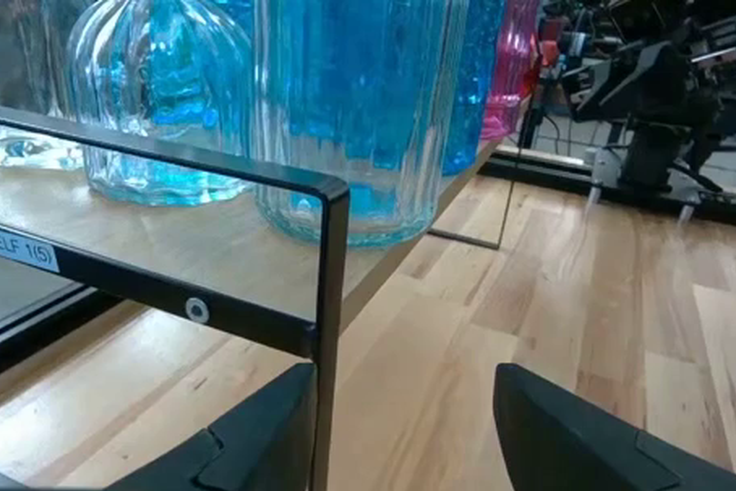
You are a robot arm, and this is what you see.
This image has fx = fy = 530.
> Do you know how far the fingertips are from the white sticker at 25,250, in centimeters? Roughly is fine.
Around 13 cm
